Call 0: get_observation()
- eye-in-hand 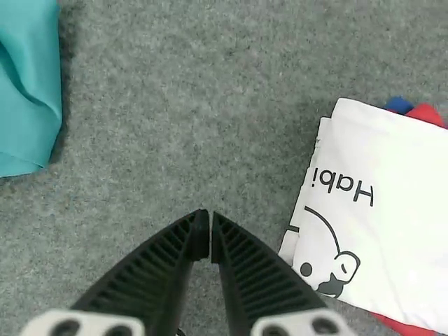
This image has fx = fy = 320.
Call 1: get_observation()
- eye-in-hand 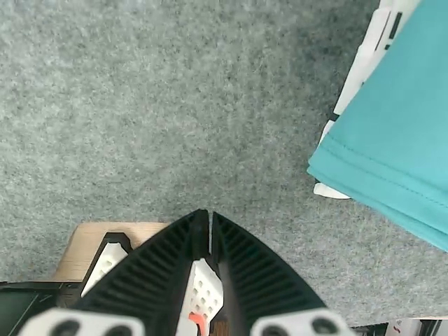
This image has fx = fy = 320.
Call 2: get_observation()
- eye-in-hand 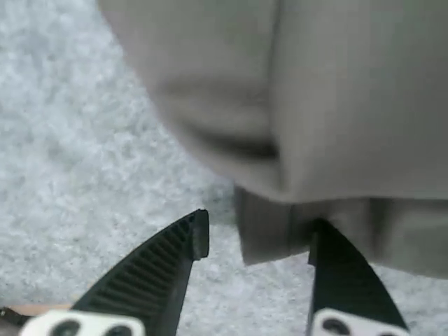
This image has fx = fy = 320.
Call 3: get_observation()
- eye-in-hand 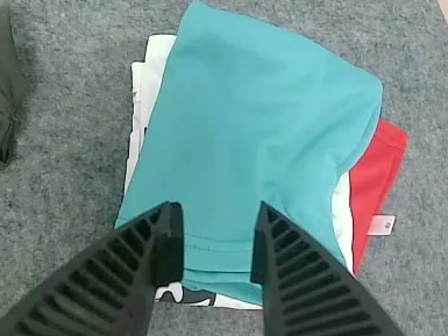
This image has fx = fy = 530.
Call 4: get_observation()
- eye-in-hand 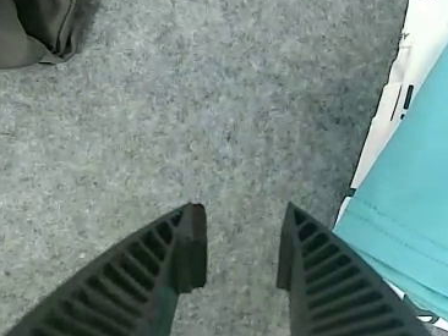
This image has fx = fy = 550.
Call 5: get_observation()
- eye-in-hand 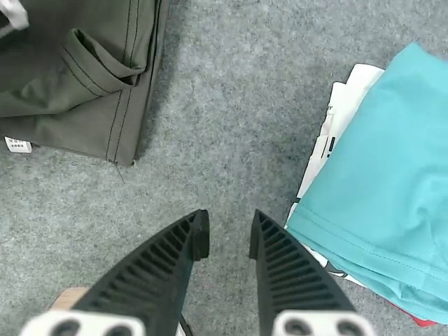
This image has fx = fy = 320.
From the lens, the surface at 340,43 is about 276 mm away.
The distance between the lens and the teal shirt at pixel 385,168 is 227 mm.
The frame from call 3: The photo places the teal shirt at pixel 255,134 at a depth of 316 mm.
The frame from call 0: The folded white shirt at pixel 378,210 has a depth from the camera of 269 mm.
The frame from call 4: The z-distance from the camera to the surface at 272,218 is 271 mm.
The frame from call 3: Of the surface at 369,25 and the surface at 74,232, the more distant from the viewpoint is the surface at 369,25.
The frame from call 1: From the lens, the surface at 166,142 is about 206 mm away.
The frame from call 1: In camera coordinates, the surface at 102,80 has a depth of 190 mm.
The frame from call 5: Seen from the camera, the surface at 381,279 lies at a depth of 222 mm.
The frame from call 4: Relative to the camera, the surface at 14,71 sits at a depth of 249 mm.
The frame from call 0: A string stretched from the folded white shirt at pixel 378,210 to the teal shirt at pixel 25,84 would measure 300 mm.
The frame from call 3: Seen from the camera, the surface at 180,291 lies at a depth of 307 mm.
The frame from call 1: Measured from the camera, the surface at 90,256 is 253 mm away.
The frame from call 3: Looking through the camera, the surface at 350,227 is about 336 mm away.
